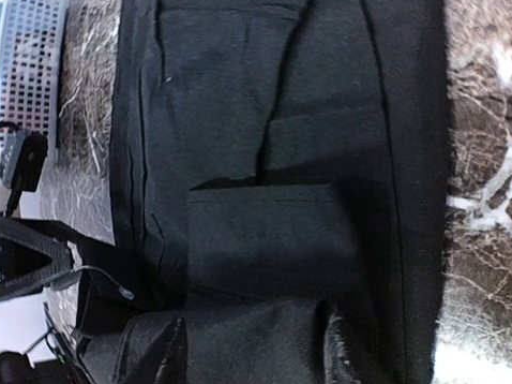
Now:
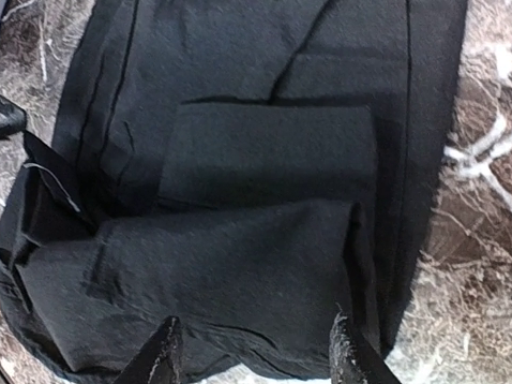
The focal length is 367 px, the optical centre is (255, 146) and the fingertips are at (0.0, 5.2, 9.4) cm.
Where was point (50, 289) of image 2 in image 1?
[102, 375]
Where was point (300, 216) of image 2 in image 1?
[273, 316]
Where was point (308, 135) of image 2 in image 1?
[290, 215]
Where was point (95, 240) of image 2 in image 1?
[123, 336]
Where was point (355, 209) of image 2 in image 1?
[321, 307]
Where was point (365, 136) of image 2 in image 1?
[338, 213]
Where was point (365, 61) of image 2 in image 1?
[338, 112]
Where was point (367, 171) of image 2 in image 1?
[349, 250]
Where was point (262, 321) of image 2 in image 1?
out of view
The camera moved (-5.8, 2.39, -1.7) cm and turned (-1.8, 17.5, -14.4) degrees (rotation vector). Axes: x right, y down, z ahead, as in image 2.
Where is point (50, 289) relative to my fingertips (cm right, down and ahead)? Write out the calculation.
Match in image 1: (102, 375)
Lens distortion: too large to triangulate
Estimated depth ≈ 14.3 cm
Right of the camera ≈ -9.4 cm
Down from the camera ≈ 6.6 cm
From the fingertips = (right, down, depth) - fingertips = (-9.4, 6.6, 14.3) - (0.0, 5.2, 9.4) = (-9.4, 1.4, 4.9) cm
Would the fingertips close on that exact spot? no
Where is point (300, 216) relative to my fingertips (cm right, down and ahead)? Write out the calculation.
Match in image 1: (273, 316)
Lens distortion: significant, but it mostly cancels in the depth
Without the rotation = (273, 316) rotated by (1.8, -17.5, 14.4) degrees = (117, 295)
Shift in x = 117 - 300 = -183 px
Pixels from centre = 117 - 255 = -138 px
Depth = (focal length × move right - pixels from centre × move ahead) / shift = (367 × (-5.8) - (-138) × (-1.7)) / (-183) = (-2128.6 - 234.6) / (-183) = -2363.2 / (-183) = 12.9 cm
Right of the camera = (x - centre x) × depth / focal length = (300 - 255) × 12.9 / 367 = 1.6 cm
Down from the camera = (y - centre y) × depth / focal length = (216 - 146) × 12.9 / 367 = 2.5 cm
From the fingertips = (right, down, depth) - fingertips = (1.6, 2.5, 12.9) - (0.0, 5.2, 9.4) = (1.6, -2.7, 3.5) cm
Would the fingertips close on that exact spot? no
